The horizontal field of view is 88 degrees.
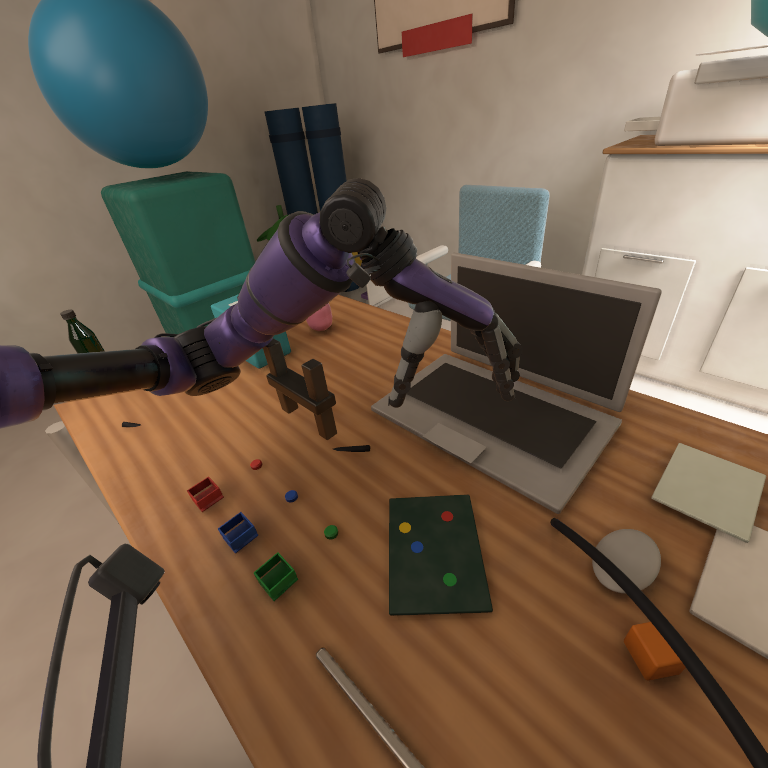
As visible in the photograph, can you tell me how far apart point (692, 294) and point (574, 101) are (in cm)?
132.1

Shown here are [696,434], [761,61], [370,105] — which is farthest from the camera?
[370,105]

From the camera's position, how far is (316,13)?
318.4 cm

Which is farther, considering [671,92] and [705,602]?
[671,92]

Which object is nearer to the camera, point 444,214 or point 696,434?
point 696,434

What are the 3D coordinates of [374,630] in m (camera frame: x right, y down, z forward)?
(-0.014, 0.375, 0.599)

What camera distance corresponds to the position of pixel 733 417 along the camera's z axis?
6.363 feet

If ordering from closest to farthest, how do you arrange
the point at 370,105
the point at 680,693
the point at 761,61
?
the point at 680,693, the point at 761,61, the point at 370,105

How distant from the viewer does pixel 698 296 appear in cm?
188.8

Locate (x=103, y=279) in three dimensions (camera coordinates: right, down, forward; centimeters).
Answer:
(-202.0, -75.3, 283.3)

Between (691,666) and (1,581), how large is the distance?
7.426ft

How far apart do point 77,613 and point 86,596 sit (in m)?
0.062

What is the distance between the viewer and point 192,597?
668 millimetres

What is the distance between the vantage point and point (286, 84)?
3270mm

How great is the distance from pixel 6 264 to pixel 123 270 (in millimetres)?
631

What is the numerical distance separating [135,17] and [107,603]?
244.4 centimetres

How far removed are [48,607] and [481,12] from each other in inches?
144.77

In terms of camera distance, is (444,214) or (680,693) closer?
(680,693)

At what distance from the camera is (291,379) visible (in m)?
0.832

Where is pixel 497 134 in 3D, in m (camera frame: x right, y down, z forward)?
(0.768, -1.688, 2.661)

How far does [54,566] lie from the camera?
162.1 cm

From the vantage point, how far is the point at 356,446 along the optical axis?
91.5cm

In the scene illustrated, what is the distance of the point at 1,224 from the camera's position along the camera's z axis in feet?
7.783
